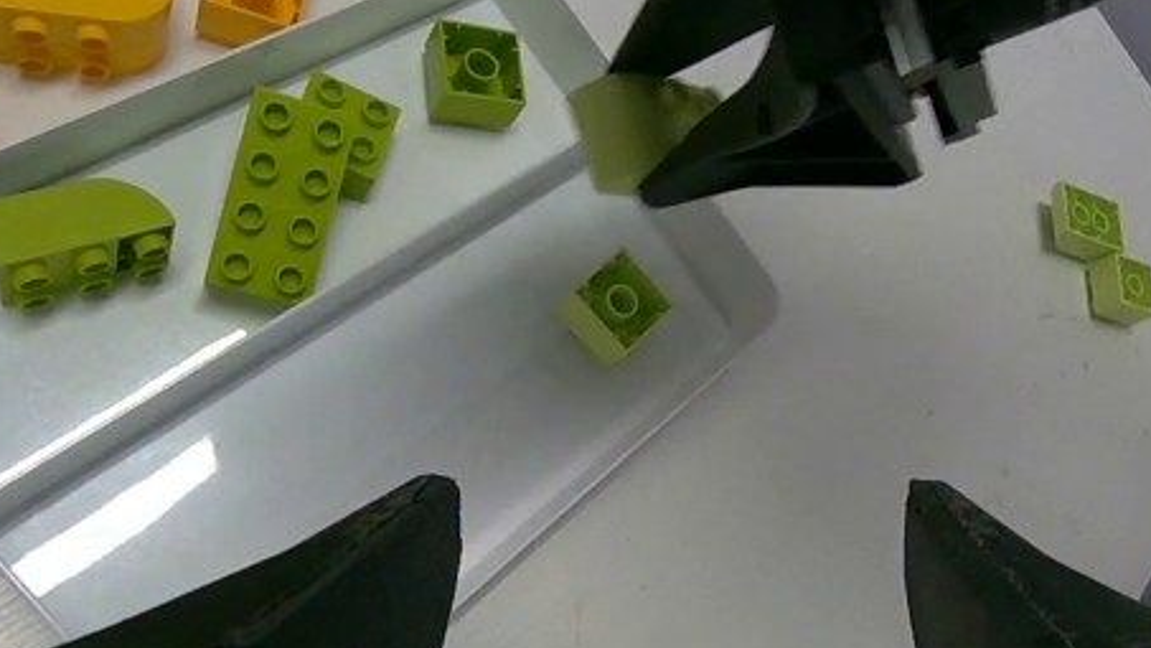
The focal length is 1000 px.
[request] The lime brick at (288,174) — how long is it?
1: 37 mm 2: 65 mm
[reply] 2
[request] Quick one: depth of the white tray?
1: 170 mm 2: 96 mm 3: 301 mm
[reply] 3
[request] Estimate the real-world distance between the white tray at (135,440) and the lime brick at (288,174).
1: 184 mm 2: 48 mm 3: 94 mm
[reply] 3
